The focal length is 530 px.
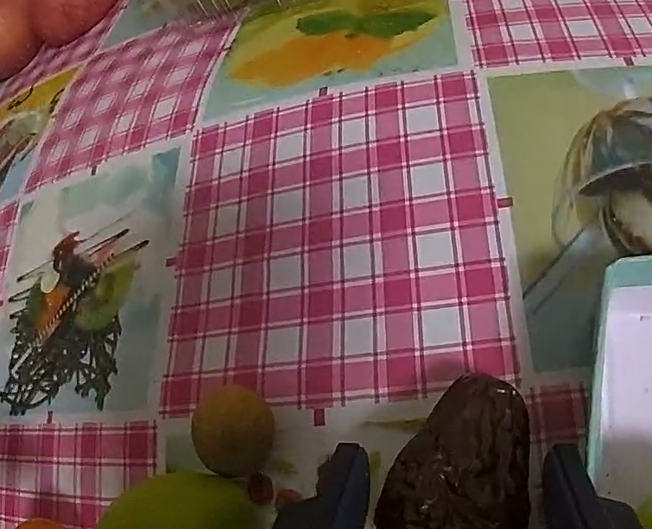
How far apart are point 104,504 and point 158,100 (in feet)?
0.601

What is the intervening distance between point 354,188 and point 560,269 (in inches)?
2.97

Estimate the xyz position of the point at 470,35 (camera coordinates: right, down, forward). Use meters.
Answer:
(0.055, -0.097, 0.201)

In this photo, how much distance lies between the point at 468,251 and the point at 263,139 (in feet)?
0.316

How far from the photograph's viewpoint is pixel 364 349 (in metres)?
0.158

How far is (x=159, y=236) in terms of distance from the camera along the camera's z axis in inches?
8.21

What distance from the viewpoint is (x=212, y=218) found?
20.1cm

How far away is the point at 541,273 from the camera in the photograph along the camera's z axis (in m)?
0.149

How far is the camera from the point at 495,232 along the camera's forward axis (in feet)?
0.523

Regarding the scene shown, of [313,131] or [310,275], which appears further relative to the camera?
[313,131]

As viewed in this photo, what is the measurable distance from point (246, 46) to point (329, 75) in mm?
63

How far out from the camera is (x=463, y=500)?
0.103 metres

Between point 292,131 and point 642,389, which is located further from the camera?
point 292,131

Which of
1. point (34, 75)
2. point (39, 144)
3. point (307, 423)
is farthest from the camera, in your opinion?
point (34, 75)

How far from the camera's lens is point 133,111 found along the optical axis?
25.3 cm

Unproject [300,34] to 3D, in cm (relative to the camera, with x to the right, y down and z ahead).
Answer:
(-1.6, -11.0, 23.8)

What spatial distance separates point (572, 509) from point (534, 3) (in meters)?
0.209

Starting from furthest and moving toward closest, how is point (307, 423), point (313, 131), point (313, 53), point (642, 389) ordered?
point (313, 53), point (313, 131), point (307, 423), point (642, 389)

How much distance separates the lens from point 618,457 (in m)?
0.116

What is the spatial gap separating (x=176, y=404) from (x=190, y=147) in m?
0.109

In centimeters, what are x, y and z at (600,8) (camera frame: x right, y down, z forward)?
(11.1, -11.7, 18.9)

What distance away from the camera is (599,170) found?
15.5 cm

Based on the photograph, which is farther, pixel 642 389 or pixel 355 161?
pixel 355 161
